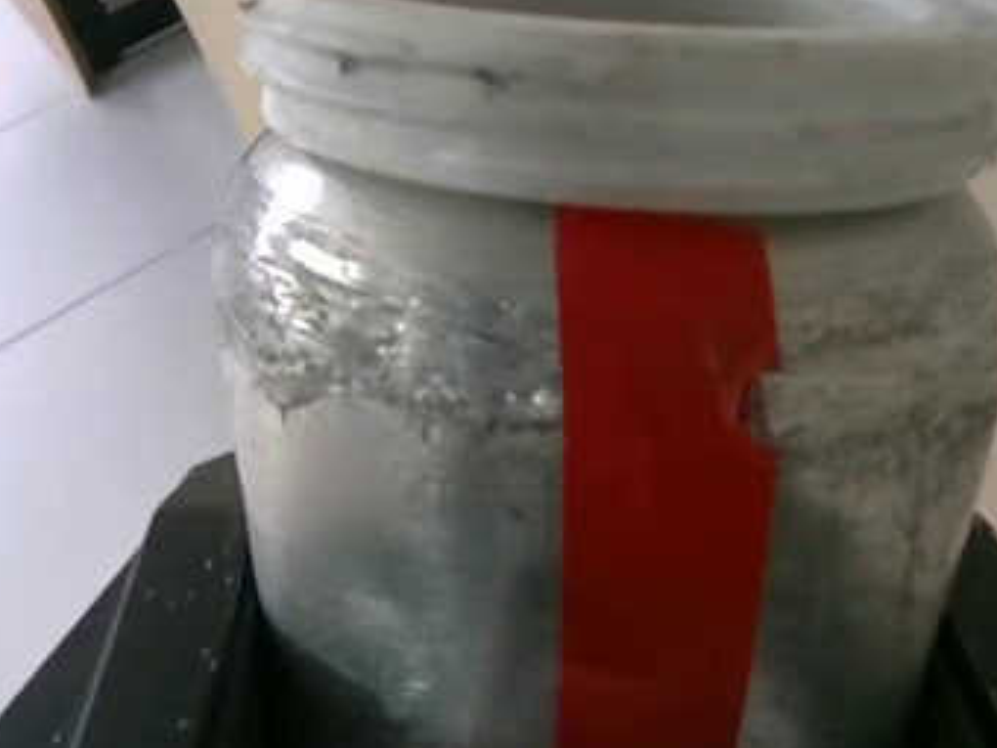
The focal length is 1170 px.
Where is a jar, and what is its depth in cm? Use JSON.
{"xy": [608, 274], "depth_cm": 5.6}
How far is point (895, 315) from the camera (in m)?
0.059
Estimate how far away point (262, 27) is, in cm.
6.2
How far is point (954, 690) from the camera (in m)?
0.067
